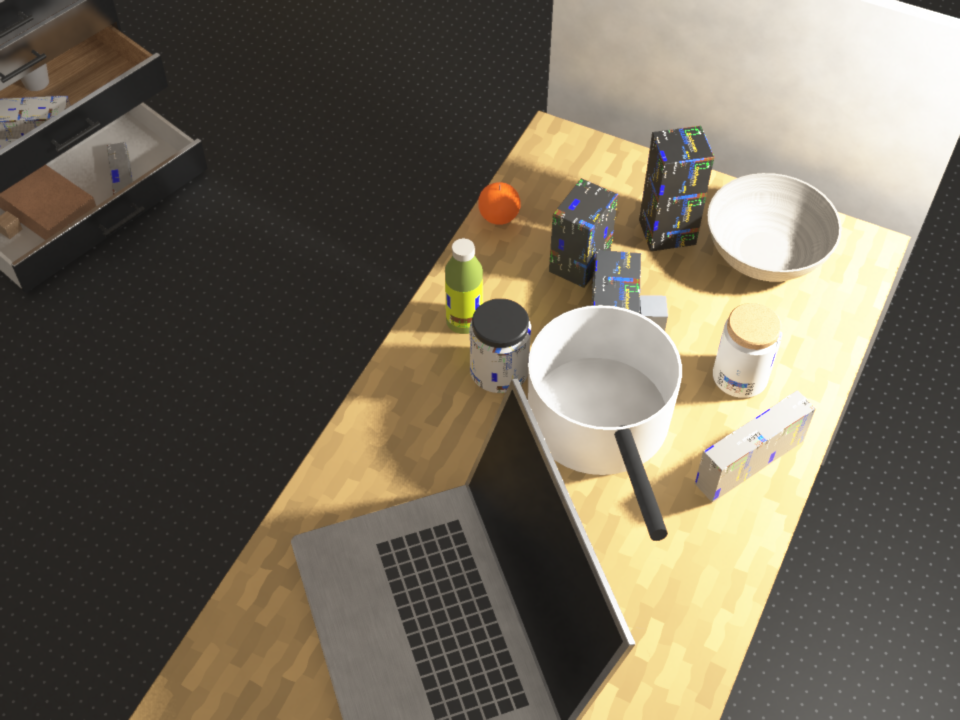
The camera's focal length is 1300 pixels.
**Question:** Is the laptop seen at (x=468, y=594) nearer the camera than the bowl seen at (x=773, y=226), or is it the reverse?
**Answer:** I'd say the laptop.

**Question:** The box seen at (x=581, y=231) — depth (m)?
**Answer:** It's 1.83 meters away.

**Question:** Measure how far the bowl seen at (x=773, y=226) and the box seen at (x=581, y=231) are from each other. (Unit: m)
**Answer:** Best guess: 0.34 meters.

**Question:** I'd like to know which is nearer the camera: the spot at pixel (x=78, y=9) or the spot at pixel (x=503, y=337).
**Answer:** Should be the spot at pixel (x=503, y=337).

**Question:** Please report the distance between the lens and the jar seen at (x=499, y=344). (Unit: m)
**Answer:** It's 1.72 meters away.

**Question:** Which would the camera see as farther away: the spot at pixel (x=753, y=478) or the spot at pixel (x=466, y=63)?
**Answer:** The spot at pixel (x=466, y=63), by depth.

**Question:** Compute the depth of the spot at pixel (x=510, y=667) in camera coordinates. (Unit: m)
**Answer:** Estimated at 1.56 meters.

